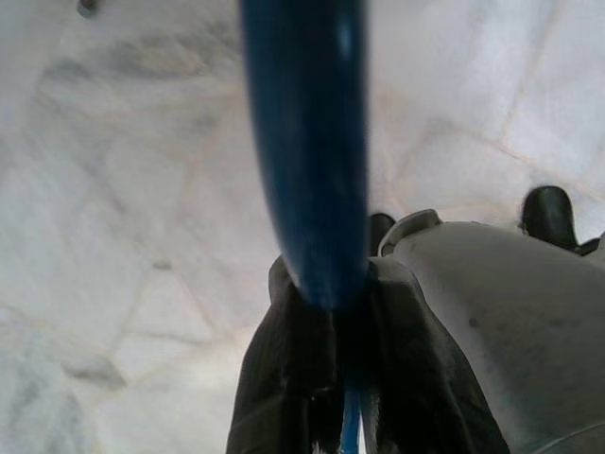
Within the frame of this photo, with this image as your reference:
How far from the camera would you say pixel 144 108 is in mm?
651

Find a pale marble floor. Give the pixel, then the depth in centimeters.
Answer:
(114,235), 68.4 centimeters

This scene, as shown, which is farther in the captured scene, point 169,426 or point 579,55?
point 169,426

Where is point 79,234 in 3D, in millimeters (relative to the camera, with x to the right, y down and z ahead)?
(-410, 10, 698)

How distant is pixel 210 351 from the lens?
681mm

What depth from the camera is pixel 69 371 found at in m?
0.736

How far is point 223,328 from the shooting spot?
672 millimetres

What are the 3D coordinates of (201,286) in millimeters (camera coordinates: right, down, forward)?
(-178, 100, 667)

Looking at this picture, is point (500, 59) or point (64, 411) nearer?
point (500, 59)

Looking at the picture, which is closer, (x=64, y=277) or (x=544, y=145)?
(x=544, y=145)

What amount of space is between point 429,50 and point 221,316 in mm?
553

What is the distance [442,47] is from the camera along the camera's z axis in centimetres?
58.9

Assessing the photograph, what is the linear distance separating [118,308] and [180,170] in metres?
0.279

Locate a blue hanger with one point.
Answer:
[307, 142]

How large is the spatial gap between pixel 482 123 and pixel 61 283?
0.789 meters

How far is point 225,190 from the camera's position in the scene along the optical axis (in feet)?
2.123

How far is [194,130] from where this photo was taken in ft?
2.110

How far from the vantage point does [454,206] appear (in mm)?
606

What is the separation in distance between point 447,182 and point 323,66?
57.6 centimetres
